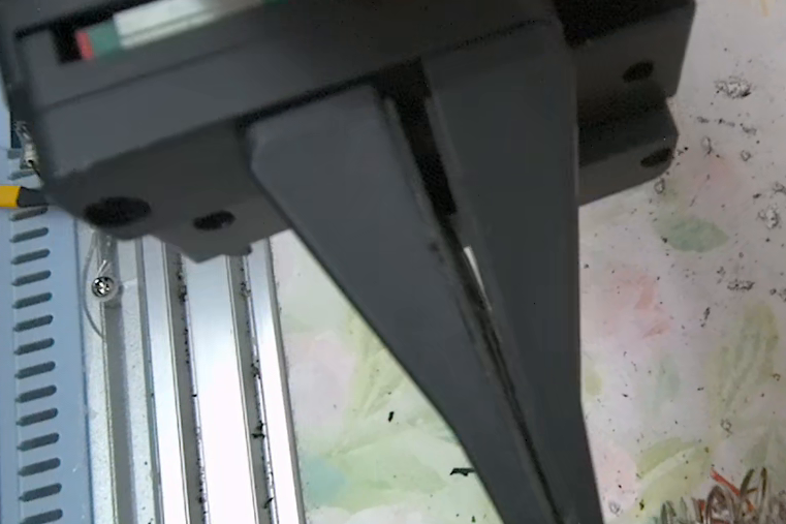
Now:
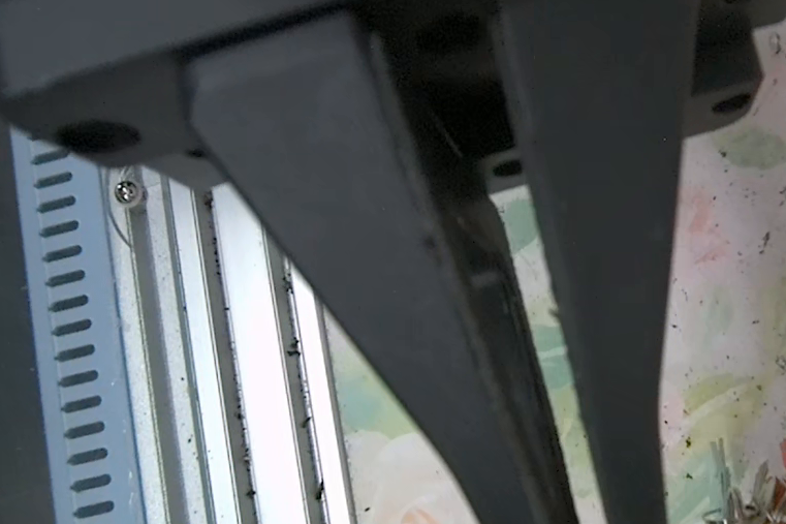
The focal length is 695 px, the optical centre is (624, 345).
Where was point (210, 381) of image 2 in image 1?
[173, 465]
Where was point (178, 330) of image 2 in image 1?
[144, 415]
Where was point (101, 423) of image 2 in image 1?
[60, 510]
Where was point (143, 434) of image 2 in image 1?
[101, 519]
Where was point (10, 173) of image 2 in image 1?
out of view
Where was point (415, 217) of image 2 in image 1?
moved
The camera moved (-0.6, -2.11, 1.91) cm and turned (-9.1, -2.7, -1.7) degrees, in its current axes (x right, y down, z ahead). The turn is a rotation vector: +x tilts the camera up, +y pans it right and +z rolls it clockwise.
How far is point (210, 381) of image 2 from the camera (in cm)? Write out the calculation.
Match in image 1: (173, 465)
Lens distortion: small, but non-square pixels can throw off triangulation
Depth by eye ≈ 30.7 cm
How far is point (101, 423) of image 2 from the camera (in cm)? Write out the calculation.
Match in image 1: (60, 510)
Lens distortion: small, but non-square pixels can throw off triangulation
Depth by eye ≈ 30.6 cm
